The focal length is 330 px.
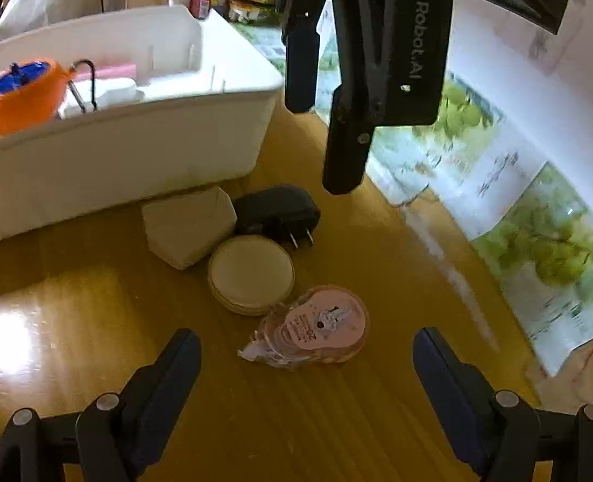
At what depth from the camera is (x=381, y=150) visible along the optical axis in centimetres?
33.8

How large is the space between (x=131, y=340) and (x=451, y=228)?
0.911 ft

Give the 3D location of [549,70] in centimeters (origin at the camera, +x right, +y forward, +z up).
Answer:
(21.7, 19.8, 14.8)

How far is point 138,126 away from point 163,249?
74 mm

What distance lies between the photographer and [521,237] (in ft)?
0.88

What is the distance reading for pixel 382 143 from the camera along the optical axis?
0.35m

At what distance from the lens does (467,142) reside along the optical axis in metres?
0.30

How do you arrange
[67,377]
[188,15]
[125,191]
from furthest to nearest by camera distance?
[188,15] → [125,191] → [67,377]

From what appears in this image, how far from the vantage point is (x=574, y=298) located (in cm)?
22.3

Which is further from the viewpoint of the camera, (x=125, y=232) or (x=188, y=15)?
(x=188, y=15)

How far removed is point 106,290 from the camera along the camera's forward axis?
176 millimetres

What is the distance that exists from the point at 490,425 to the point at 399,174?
285 mm

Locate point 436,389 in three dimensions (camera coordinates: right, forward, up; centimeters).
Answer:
(4.2, 8.8, -4.5)

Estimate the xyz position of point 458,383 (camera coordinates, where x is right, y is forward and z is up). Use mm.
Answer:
(44, 77, -39)

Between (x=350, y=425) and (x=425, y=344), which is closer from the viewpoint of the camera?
(x=425, y=344)

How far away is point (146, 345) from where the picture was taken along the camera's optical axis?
164mm

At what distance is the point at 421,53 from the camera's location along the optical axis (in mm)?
74

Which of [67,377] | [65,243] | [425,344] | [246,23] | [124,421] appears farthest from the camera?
[246,23]

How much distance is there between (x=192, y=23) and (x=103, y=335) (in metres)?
0.35

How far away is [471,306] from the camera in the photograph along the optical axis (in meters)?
0.24

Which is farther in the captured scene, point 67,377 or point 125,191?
point 125,191

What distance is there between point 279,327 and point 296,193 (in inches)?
3.78

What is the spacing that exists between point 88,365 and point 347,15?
7.95 inches
